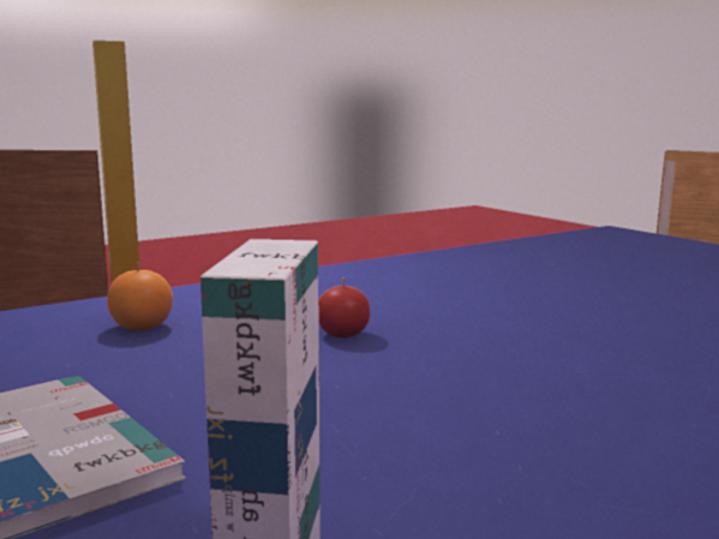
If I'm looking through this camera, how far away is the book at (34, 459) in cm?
50.7cm
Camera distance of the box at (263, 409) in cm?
33.6cm
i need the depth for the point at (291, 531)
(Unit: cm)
35.2cm
